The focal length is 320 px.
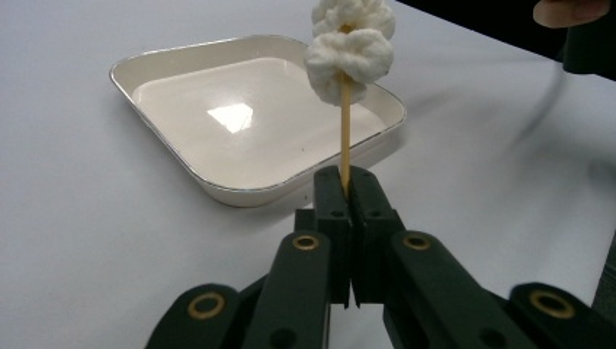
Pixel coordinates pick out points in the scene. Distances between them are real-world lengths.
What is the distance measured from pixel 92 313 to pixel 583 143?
0.34 m

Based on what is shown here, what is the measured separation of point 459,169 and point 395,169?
4.5cm

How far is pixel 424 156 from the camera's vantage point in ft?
0.68

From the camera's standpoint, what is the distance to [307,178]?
16.0cm

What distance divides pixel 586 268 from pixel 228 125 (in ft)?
0.68

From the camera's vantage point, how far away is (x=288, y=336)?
4.5 cm

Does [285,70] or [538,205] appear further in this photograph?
[285,70]

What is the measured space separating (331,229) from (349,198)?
0.054 ft

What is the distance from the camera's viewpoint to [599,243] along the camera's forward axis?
6.73 inches

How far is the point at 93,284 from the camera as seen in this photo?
116 mm

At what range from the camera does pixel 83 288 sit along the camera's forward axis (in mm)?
114

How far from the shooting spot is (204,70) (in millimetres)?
242

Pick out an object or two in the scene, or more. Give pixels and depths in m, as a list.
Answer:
- tray [167, 71]: 0.225 m

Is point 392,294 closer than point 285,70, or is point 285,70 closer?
point 392,294

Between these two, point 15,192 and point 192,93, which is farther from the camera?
point 192,93

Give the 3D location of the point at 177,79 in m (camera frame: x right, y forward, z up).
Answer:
(-0.094, 0.226, 0.069)

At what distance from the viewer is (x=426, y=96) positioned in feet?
0.90

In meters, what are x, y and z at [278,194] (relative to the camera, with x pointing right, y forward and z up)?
(-0.014, 0.149, -0.009)
